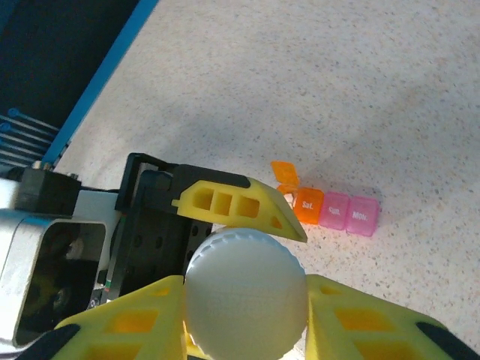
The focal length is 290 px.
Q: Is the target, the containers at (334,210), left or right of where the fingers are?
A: right
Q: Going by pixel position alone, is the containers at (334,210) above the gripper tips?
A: yes
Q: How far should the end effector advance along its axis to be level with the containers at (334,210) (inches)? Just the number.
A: 8.1
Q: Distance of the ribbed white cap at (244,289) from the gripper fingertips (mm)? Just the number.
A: 9
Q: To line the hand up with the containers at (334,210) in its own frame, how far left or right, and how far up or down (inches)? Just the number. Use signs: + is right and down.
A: [3.9, 3.8]
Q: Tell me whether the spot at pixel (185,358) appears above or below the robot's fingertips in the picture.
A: below
